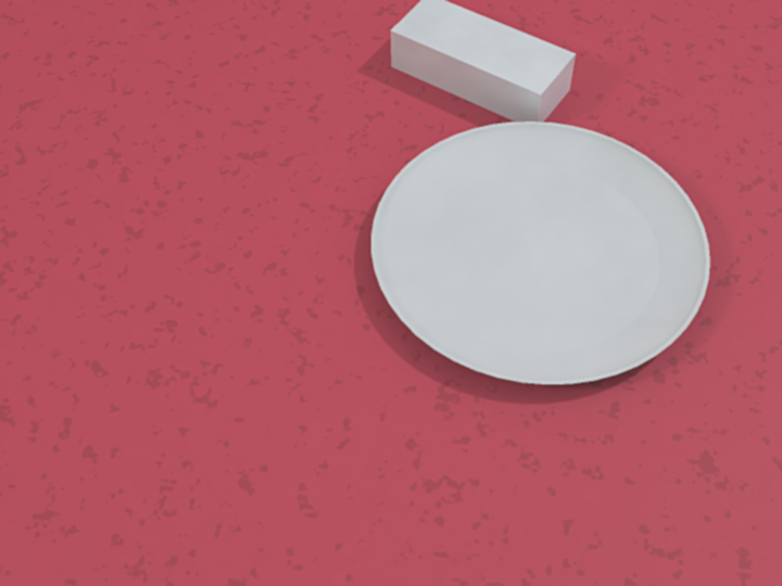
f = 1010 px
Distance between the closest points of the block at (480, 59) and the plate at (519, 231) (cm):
0.5
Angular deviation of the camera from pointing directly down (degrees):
36
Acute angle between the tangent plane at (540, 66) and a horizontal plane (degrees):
0
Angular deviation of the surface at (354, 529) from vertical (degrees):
90
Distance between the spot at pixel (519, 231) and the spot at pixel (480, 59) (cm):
10.5
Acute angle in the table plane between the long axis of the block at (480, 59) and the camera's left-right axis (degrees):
34
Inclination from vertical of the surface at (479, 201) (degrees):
90
